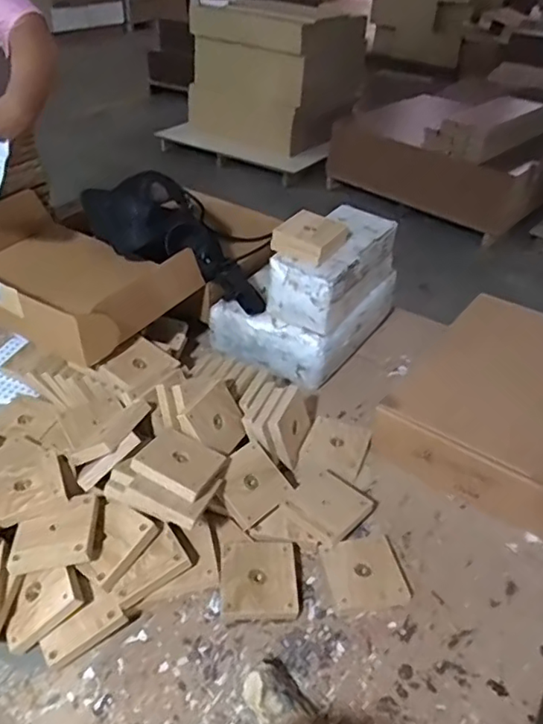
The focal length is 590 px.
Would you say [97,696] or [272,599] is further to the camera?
[272,599]

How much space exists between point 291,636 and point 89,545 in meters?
0.233

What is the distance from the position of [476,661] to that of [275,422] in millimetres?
349

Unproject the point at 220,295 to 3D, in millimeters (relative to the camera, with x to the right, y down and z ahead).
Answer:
(-81, -107, 948)

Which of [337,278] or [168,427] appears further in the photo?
[337,278]

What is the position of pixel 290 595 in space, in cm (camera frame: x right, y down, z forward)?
(2.1, 24.9, 63.5)

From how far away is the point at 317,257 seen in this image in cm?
85.2

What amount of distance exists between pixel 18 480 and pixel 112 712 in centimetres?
26.9

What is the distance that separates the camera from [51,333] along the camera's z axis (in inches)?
31.33

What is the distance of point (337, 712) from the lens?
0.562m

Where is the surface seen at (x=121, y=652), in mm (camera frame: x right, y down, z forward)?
(-154, 297, 608)

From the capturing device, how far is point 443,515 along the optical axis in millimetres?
761

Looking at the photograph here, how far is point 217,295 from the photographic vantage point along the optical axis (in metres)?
0.955

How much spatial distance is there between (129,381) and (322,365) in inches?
11.67

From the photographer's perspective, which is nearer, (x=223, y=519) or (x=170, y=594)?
(x=170, y=594)

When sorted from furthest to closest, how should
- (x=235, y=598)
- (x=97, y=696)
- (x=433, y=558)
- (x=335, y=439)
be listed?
(x=335, y=439) > (x=433, y=558) > (x=235, y=598) > (x=97, y=696)

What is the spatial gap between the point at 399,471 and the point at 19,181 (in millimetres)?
783

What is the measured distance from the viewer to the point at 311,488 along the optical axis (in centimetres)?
75.0

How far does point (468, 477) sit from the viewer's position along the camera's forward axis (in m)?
0.757

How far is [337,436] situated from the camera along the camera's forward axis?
2.789 ft

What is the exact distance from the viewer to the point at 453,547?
718 mm

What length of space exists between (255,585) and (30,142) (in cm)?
80.5

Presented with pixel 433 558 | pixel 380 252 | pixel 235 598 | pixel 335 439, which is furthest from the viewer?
pixel 380 252
